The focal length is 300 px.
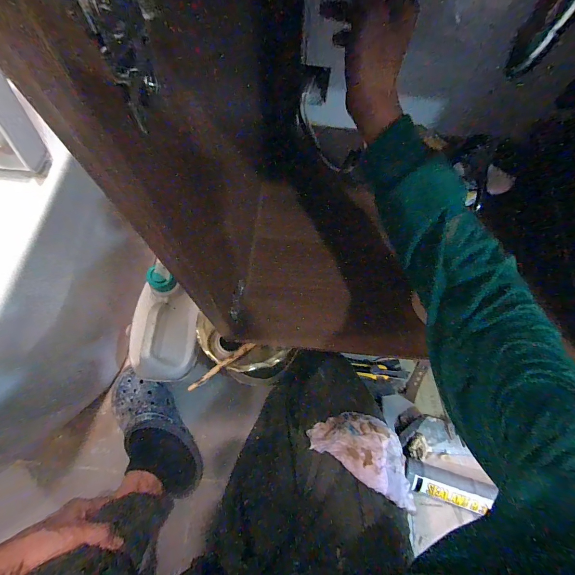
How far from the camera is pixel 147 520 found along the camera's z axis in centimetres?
43.5

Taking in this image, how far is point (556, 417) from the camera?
0.795 feet

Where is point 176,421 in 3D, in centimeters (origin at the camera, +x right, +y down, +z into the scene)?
(-20.6, 24.9, 56.6)

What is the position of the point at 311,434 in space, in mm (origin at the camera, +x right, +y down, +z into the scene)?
(38, 231, 481)

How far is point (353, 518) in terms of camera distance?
438mm

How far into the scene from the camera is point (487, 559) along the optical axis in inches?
10.81

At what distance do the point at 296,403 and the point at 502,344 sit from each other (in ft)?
1.14

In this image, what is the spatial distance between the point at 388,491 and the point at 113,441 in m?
0.50

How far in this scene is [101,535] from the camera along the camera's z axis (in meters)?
0.38

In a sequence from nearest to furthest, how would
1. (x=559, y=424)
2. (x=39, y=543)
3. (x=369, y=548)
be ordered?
(x=559, y=424)
(x=39, y=543)
(x=369, y=548)

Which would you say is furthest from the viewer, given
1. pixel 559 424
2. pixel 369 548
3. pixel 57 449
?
pixel 57 449

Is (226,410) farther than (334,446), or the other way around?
(226,410)

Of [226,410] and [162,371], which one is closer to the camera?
[162,371]

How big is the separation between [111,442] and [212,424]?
0.19 metres

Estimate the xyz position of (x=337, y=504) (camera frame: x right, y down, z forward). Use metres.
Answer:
(0.074, 0.322, 0.451)

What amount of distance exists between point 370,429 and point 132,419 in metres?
0.41

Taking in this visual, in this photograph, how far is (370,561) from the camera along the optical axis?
407 millimetres

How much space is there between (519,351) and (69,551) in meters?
0.53

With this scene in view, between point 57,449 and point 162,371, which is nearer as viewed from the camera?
point 162,371

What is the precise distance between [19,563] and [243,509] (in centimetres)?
29.2

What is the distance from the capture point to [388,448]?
0.46 meters

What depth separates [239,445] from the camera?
59.0 cm

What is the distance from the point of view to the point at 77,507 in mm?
412
